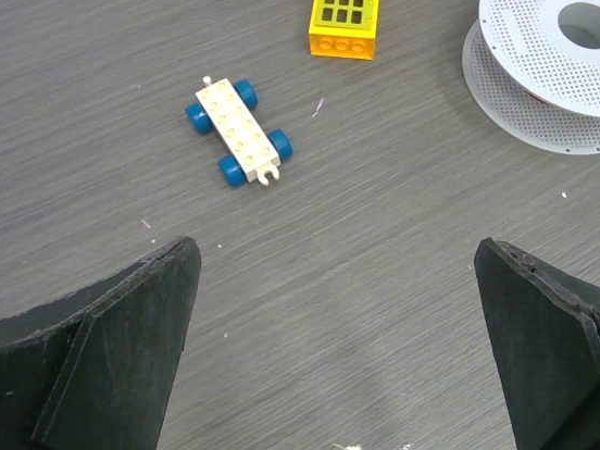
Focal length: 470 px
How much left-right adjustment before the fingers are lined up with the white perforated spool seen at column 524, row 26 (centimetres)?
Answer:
right 16
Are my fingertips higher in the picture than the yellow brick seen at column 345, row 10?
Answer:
no
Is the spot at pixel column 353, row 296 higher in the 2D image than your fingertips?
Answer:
no
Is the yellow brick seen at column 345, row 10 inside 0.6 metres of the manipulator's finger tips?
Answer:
yes
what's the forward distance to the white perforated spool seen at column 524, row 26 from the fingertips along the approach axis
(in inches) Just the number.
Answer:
12
